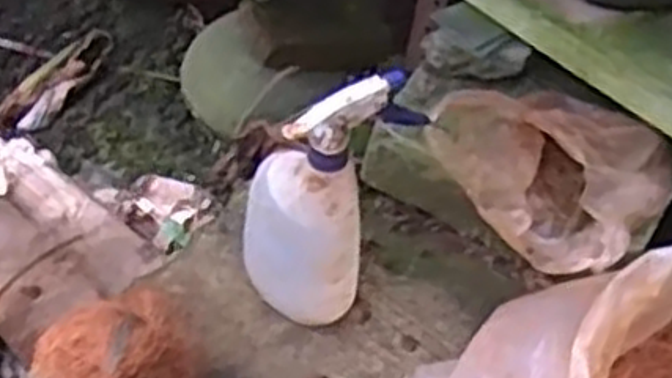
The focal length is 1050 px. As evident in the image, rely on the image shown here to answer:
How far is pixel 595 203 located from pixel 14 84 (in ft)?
2.182

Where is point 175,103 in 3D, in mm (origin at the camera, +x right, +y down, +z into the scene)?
(-181, -97, 1175)

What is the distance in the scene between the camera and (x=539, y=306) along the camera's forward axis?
78.0cm

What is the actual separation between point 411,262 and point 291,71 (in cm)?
25.8

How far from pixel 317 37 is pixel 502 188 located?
320 millimetres

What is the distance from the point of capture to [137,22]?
1289 mm

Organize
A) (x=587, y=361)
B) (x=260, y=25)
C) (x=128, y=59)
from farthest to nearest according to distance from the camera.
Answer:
(x=128, y=59), (x=260, y=25), (x=587, y=361)

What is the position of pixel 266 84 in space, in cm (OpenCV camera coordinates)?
(-7.2, -10.9, 109.3)

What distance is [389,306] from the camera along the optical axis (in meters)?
0.946

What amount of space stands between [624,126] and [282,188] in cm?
33.0

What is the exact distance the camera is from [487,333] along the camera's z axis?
2.690 feet

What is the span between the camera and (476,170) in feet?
2.997

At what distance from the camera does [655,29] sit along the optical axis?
0.990m

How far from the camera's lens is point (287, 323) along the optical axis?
93.7 cm

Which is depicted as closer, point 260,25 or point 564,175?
point 564,175

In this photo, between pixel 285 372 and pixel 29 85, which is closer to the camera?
pixel 285 372

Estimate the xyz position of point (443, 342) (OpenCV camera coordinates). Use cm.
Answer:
(9.4, 13.5, 92.4)

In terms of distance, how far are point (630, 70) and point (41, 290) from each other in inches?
22.19

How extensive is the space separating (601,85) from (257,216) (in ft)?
1.089

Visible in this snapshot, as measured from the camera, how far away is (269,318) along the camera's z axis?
3.077ft

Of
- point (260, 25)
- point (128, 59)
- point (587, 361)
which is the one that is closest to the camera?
point (587, 361)

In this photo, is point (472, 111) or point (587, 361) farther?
point (472, 111)

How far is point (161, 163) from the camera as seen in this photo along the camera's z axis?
1.141 meters
